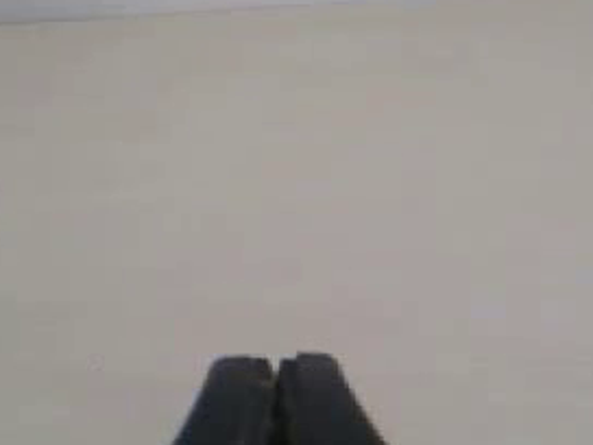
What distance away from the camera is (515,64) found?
598 millimetres

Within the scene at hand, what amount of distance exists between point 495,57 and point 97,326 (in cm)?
29.0

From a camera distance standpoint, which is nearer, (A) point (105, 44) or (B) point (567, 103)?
(B) point (567, 103)

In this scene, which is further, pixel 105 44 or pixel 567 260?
pixel 105 44

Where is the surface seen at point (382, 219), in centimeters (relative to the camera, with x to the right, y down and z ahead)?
(3.8, -0.2, 48.2)

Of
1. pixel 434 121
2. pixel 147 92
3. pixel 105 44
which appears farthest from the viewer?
pixel 105 44

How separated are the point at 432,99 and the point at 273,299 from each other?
0.181m

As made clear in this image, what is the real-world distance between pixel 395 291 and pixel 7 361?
156 mm

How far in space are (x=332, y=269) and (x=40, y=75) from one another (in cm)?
26.2

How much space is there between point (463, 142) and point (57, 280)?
20.8 cm

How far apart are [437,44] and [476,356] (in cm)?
26.7

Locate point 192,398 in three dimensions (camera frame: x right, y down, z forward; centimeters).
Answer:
(-3.8, 6.4, 39.8)

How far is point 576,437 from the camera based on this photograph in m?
0.371

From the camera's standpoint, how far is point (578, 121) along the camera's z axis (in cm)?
54.2

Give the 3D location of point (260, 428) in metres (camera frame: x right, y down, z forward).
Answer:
(-0.003, 0.019, 0.099)

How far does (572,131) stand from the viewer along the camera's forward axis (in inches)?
20.97

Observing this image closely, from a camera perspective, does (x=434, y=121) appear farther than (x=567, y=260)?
Yes

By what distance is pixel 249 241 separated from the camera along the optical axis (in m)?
0.475

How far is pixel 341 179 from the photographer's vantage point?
0.511m

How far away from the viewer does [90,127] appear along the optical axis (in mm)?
570

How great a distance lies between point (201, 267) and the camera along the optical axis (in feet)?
1.511

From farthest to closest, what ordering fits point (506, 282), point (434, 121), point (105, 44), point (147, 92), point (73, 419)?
point (105, 44)
point (147, 92)
point (434, 121)
point (506, 282)
point (73, 419)

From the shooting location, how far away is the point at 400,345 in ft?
1.356
